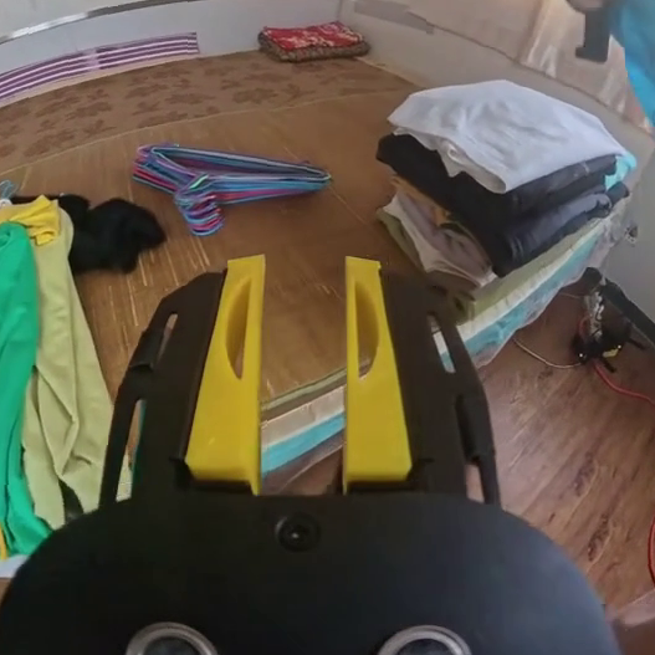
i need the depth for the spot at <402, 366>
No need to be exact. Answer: 85 mm
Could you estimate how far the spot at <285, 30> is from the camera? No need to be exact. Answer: 1619 mm
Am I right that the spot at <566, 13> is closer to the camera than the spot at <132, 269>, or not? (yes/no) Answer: no
